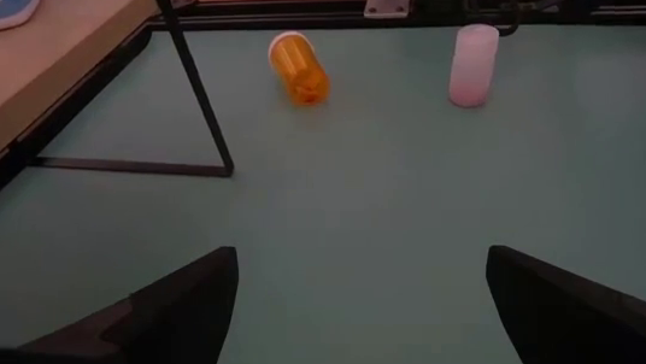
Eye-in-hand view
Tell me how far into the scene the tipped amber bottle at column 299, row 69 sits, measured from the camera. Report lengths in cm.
35.6

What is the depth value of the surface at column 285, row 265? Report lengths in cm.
24.7

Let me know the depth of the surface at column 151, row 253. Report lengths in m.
0.266

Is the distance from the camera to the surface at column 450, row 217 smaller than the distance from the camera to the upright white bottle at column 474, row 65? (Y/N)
Y

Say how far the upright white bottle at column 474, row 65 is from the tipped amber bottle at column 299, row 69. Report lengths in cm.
14.9

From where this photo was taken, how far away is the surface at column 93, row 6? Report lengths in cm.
19.3

